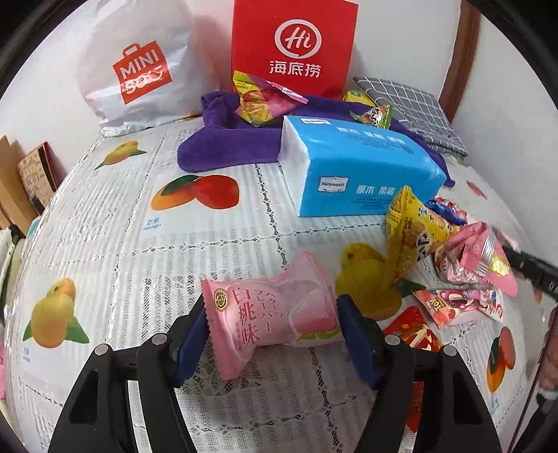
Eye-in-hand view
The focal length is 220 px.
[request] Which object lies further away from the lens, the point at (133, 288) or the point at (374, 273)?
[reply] point at (374, 273)
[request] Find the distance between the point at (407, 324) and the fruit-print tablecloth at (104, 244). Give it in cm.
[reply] 22.9
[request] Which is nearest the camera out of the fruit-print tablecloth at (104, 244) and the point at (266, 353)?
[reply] point at (266, 353)
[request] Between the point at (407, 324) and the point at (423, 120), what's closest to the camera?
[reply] point at (407, 324)
